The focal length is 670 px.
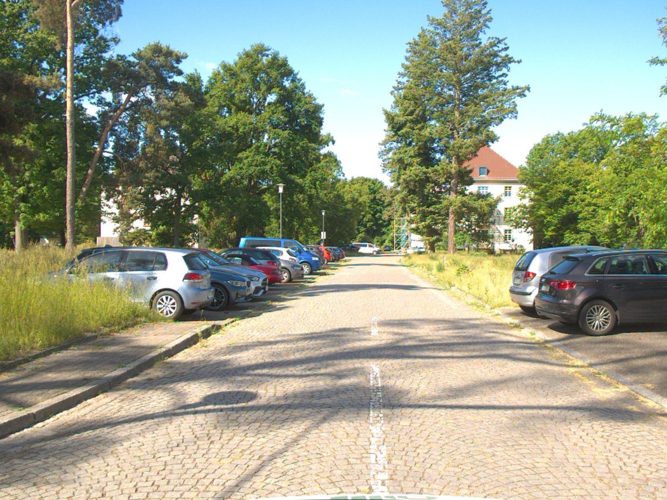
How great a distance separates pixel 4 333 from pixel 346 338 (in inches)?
208

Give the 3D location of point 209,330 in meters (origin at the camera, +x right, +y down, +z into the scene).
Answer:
(-2.25, 1.39, 12.27)

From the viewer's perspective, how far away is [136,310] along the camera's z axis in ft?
41.7

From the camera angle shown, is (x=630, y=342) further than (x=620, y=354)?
Yes

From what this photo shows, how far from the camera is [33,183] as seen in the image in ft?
193

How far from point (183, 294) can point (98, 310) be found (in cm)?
267

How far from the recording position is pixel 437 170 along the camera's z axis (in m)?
76.0

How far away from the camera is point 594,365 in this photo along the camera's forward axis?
30.6ft

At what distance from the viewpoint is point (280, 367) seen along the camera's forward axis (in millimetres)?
8827

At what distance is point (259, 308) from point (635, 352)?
32.6 ft

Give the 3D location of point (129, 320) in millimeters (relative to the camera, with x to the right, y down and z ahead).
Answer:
(-3700, 1221, 12333)

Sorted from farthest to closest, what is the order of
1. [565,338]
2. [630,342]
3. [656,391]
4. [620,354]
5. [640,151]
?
[640,151]
[565,338]
[630,342]
[620,354]
[656,391]

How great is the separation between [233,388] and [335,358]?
2.09 m

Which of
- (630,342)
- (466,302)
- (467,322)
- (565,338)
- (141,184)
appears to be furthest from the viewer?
(141,184)

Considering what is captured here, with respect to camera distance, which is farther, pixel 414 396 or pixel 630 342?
pixel 630 342

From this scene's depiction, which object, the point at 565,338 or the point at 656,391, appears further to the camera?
the point at 565,338

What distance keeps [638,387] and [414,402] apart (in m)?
3.04

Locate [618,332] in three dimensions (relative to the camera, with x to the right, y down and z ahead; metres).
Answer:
(5.11, 1.41, 11.94)

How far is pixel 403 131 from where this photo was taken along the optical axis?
76446mm

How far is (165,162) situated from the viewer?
63012 millimetres

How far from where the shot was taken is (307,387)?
759 centimetres

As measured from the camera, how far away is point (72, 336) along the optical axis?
10.1m

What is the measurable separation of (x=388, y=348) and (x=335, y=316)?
4773 mm
